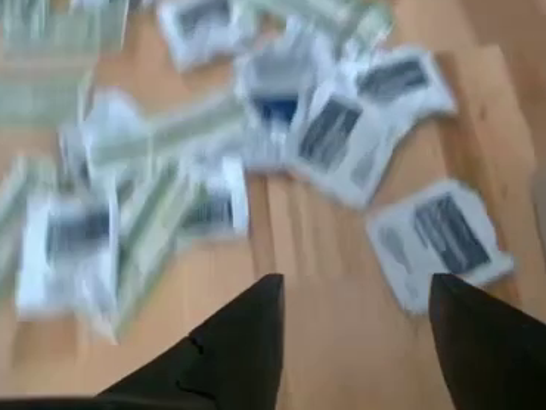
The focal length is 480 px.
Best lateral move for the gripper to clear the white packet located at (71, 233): right.
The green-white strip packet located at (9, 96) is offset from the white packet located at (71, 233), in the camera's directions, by 5 cm left, 8 cm up and 4 cm forward.
